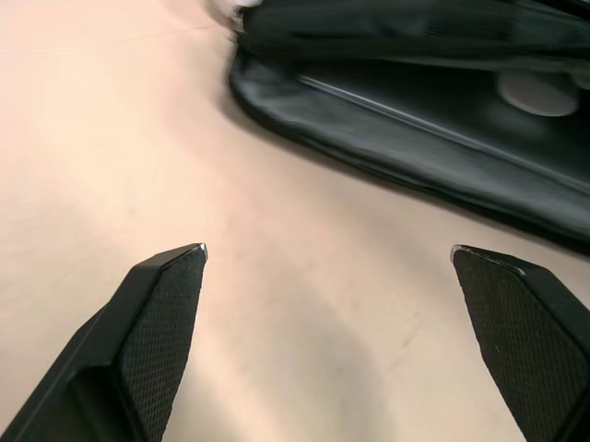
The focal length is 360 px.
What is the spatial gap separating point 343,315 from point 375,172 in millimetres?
97

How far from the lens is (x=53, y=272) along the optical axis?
134 mm

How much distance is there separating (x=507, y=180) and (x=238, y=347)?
7.28 inches

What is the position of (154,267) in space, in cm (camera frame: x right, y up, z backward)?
(-3.0, -1.0, -7.7)

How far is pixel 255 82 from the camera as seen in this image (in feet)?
0.714

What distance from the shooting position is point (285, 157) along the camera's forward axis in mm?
208

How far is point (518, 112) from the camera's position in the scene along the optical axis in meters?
0.231

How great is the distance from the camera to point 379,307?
0.150 metres

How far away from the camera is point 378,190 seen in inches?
7.88

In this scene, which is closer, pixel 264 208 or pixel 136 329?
pixel 136 329

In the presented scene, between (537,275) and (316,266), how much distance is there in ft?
0.319

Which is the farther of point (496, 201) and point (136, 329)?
point (496, 201)

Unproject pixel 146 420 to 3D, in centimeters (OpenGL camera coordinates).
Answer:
(-2.7, -3.6, -6.4)

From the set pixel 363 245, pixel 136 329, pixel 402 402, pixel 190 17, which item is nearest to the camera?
pixel 136 329

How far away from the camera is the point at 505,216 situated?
20.8cm

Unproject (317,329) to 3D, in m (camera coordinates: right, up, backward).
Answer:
(0.009, -0.043, -0.141)

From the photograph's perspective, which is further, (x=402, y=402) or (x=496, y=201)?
(x=496, y=201)

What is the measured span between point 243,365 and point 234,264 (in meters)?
0.043

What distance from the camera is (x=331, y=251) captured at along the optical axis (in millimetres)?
167

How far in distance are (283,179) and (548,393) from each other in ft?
0.496

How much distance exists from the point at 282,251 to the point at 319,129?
3.34 inches

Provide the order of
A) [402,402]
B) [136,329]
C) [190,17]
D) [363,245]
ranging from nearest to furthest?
[136,329] → [402,402] → [363,245] → [190,17]

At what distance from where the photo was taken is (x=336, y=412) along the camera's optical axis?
123 mm
